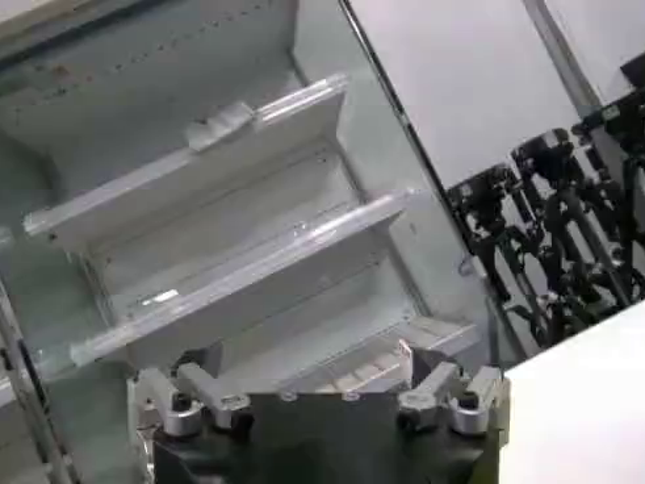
Pixel (574,257) — depth, in meters? Round it. Answer in a sentence.
Answer: I'd estimate 1.3 metres.
Now determine: pixel (151,24) or pixel (453,172), which is farther from the camera? Answer in a sentence.
Answer: That would be pixel (453,172).
Would you say pixel (78,86) is behind pixel (134,229), depth-wise, from the camera's view? Return a boolean.
Answer: false
At what distance from the camera does pixel (618,229) appear, in meters? Round it. Tell me briefly.
Answer: Roughly 1.4 metres.
Pixel (151,24) and pixel (453,172): distance, in meters? Round it. Tell me briefly.
Answer: Roughly 1.2 metres in a straight line.
what is distance of pixel (452,329) to the camera
Answer in meters. Round it. Tell me briefly.
Answer: 1.1 metres, roughly.
What is the direct line distance between pixel (574,257) and pixel (134,229), in meters? Round it. Tell me briefly.
Answer: Straight line: 1.3 metres.
